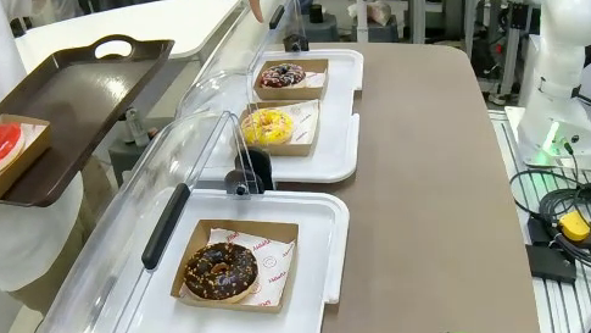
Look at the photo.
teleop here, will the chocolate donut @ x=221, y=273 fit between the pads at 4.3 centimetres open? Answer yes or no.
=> No.
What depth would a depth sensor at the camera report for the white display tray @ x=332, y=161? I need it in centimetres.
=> 69.9 centimetres.
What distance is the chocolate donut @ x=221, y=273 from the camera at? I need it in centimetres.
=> 54.6 centimetres.
